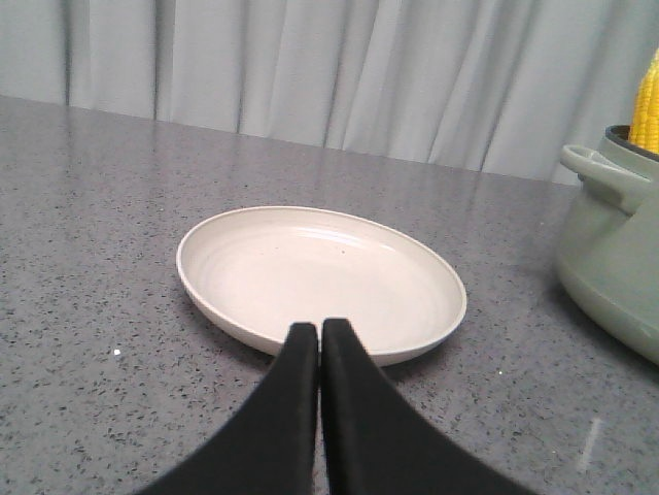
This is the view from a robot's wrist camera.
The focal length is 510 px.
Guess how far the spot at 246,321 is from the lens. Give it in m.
Estimated at 0.312m.
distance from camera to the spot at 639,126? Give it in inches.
Approximately 14.9in.
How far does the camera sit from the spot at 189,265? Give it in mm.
Maybe 336mm.
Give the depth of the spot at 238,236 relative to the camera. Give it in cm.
Close to 39.7cm.
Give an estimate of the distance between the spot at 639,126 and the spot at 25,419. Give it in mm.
Somewhere around 427mm.
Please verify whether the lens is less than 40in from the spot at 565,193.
yes
